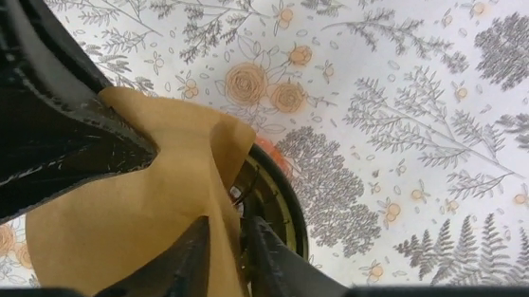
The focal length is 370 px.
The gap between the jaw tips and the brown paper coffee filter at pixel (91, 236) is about 5.7 cm.
